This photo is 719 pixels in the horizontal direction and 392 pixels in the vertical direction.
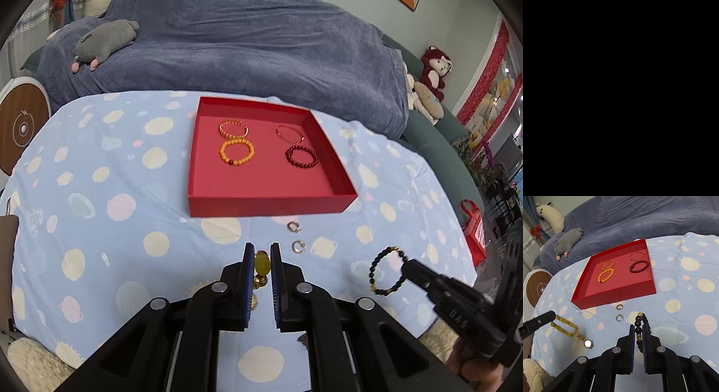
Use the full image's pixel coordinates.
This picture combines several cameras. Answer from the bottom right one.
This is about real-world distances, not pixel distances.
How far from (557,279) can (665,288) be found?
64.7 centimetres

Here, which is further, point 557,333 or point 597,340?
point 557,333

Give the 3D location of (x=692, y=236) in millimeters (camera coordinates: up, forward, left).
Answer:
(256, 356, -293)

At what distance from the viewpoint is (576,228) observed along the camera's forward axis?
1331mm

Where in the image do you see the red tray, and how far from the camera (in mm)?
(618, 297), 285 mm

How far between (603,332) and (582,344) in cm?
7.3

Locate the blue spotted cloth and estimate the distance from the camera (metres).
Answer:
[710, 288], 0.205 metres

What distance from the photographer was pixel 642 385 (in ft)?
0.49

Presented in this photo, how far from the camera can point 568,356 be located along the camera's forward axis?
25.5cm

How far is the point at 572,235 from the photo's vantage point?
1146 mm

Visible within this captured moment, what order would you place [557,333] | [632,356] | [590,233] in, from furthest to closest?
[590,233]
[557,333]
[632,356]

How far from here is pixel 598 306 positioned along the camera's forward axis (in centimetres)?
31.8

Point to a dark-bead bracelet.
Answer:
(638, 322)

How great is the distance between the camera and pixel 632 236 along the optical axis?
843mm

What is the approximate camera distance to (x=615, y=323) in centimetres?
26.0

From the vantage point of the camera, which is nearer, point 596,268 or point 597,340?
point 597,340

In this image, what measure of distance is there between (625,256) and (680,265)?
22.8cm

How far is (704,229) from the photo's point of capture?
2.022 feet

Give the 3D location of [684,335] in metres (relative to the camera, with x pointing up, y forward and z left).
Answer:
(-0.077, 0.175, -0.118)

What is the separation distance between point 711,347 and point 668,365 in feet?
0.53
